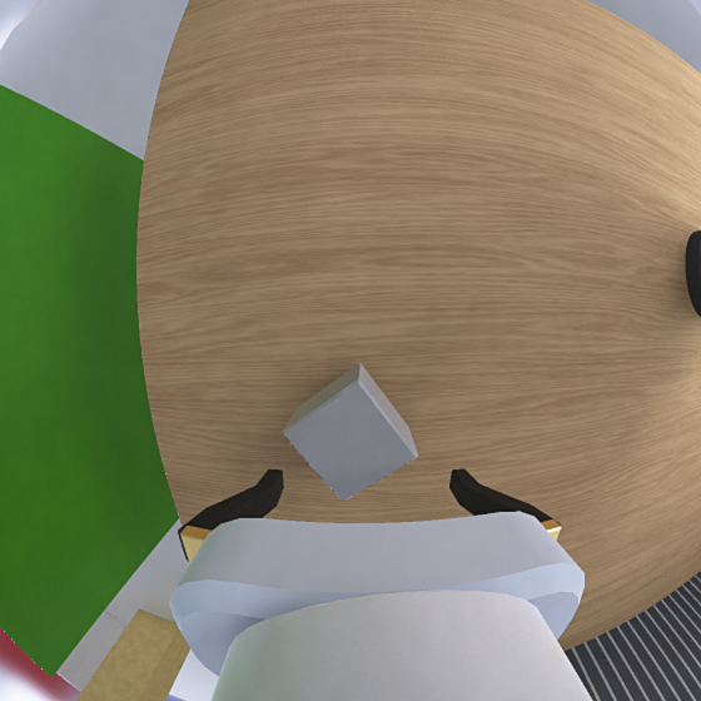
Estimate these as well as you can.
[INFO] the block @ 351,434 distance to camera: 0.151m
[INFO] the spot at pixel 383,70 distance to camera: 0.158m
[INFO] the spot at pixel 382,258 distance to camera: 0.180m
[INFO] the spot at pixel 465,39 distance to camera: 0.148m
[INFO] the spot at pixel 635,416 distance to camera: 0.186m
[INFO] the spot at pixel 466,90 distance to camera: 0.158m
